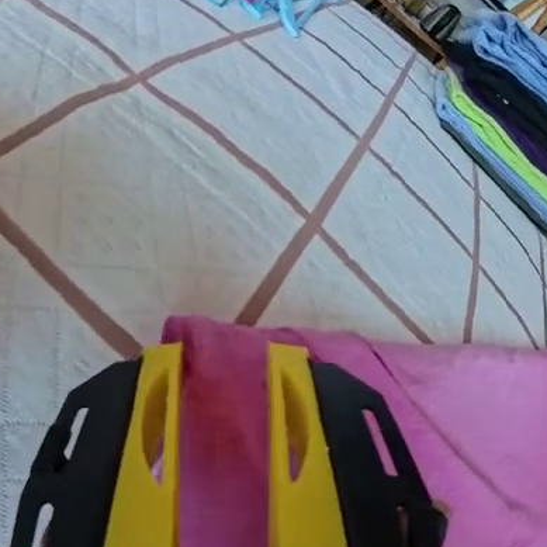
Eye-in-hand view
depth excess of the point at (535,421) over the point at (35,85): 11.6 cm
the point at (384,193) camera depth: 44.1 cm
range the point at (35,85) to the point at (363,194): 32.1 cm
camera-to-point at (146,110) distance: 31.1 cm
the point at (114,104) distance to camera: 29.7 cm
